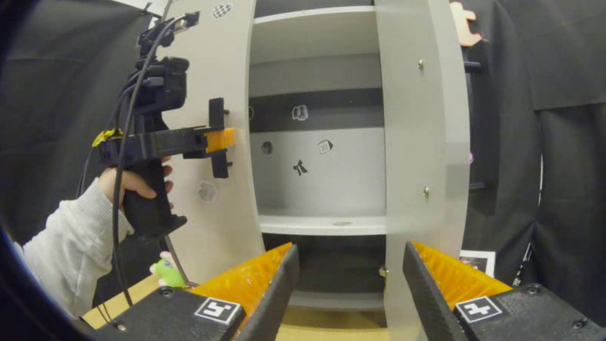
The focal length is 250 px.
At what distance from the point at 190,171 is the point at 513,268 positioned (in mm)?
1460

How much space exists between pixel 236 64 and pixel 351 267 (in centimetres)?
61.8

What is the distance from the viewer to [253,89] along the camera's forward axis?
686 mm

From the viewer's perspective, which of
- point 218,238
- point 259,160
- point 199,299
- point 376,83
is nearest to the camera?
point 199,299

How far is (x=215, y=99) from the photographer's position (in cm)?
36.9

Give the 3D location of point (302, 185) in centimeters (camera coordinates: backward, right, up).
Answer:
(-71.0, -0.3, -5.0)

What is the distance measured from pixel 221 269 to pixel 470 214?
3.092 ft

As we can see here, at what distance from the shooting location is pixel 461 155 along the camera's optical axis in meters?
0.10

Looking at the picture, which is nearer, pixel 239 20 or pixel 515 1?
pixel 239 20

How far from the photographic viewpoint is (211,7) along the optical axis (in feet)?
1.26

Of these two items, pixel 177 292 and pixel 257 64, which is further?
pixel 257 64

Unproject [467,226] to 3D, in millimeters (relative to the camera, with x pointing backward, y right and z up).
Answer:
(-832, 684, -294)

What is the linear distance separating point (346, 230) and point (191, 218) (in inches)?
12.86

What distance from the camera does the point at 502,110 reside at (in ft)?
2.31

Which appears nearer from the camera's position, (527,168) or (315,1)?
(315,1)

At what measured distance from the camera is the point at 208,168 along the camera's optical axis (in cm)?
44.0

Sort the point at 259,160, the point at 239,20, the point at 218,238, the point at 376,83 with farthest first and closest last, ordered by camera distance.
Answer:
the point at 259,160 → the point at 376,83 → the point at 218,238 → the point at 239,20

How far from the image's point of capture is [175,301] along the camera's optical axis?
0.07 meters

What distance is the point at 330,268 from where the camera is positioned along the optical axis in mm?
624

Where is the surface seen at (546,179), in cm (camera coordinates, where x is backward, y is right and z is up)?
(-63.3, 102.5, -7.5)

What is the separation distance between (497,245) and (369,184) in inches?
31.73

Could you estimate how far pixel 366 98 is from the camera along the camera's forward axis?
599mm

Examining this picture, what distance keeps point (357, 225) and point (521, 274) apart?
1.23 meters
